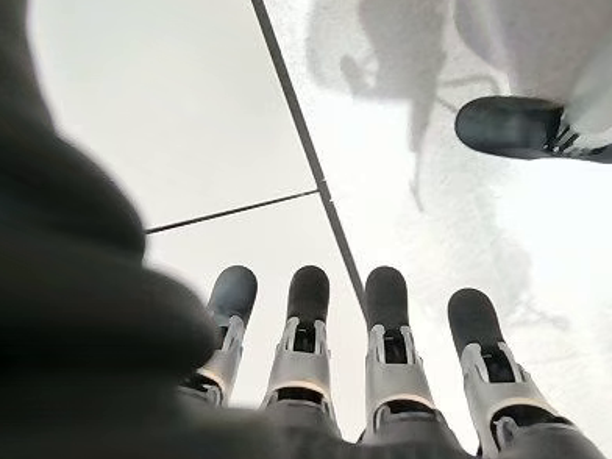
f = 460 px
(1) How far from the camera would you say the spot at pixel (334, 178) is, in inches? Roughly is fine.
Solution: 24 inches
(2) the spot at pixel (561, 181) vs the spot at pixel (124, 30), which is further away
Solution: The spot at pixel (561, 181)
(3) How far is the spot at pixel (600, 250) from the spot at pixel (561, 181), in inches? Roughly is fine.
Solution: 3 inches
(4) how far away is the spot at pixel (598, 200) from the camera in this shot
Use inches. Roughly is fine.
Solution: 20 inches
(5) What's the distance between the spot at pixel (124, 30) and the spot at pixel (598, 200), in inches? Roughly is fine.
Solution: 20 inches
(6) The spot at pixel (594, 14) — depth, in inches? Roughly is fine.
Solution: 20 inches
